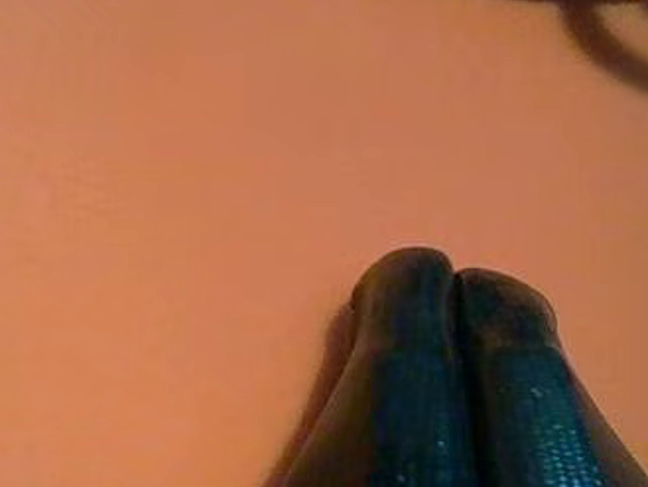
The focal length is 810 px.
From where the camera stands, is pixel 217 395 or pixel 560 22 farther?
pixel 560 22

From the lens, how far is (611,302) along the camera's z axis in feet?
0.354

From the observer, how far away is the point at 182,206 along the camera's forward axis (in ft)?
0.387

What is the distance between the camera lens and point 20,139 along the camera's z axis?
4.84 inches

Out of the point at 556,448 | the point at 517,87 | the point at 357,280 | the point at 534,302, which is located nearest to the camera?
the point at 556,448

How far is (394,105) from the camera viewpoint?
0.132 meters

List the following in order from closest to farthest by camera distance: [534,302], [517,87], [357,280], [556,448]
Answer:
1. [556,448]
2. [534,302]
3. [357,280]
4. [517,87]

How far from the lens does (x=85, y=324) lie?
0.349 ft

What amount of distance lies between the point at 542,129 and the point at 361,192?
0.110 feet

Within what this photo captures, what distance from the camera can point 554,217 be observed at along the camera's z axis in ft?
0.386

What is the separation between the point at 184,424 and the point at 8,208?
0.138 feet

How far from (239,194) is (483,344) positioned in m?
0.056

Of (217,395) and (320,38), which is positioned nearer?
(217,395)

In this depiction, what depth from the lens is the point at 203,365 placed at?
103 mm

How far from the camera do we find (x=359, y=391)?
0.069 m

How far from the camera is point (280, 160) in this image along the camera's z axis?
124 millimetres

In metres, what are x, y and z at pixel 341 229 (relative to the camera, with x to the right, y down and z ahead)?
(0.003, -0.002, 0.116)

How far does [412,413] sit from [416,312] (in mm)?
14

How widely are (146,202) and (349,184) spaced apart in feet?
0.098

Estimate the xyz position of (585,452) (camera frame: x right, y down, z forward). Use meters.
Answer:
(0.021, 0.017, 0.063)

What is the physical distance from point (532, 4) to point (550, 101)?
0.99 inches

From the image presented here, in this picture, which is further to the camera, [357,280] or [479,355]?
[357,280]

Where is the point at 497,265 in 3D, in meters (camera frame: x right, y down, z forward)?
(0.024, 0.003, 0.111)
